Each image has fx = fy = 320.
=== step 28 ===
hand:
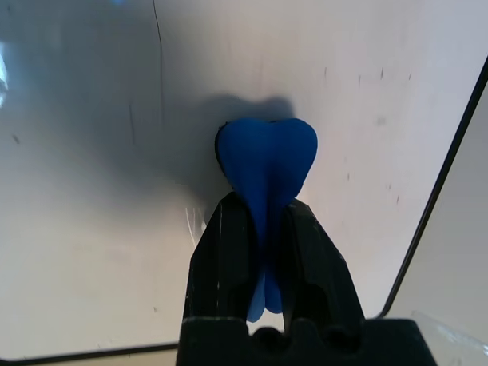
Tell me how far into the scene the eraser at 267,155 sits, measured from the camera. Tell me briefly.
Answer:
Looks like 108 millimetres.
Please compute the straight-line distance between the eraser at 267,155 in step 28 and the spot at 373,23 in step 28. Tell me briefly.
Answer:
Close to 70 millimetres.
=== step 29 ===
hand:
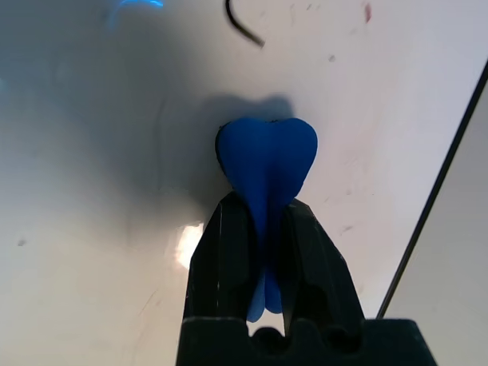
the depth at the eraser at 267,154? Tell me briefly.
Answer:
107 millimetres, roughly.
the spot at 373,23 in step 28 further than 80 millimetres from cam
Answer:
yes
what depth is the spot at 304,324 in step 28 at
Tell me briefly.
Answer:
Roughly 63 millimetres.
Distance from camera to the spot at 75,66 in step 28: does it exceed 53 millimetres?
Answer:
yes
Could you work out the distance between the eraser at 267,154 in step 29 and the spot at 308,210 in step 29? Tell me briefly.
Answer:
Roughly 23 millimetres in a straight line.
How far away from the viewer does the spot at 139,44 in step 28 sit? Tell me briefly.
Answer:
Depth: 104 millimetres.
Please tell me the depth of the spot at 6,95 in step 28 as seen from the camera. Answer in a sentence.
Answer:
It's roughly 98 millimetres from the lens.
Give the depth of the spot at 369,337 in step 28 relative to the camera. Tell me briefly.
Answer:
Roughly 63 millimetres from the viewpoint.
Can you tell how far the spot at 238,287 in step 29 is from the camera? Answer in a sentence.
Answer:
It's roughly 78 millimetres from the lens.
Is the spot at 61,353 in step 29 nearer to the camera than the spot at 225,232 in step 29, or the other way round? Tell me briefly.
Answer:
The spot at 225,232 in step 29.
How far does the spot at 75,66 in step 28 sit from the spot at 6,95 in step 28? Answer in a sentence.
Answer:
It comes to 23 millimetres.
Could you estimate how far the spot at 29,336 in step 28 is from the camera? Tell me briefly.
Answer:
Roughly 138 millimetres from the viewpoint.
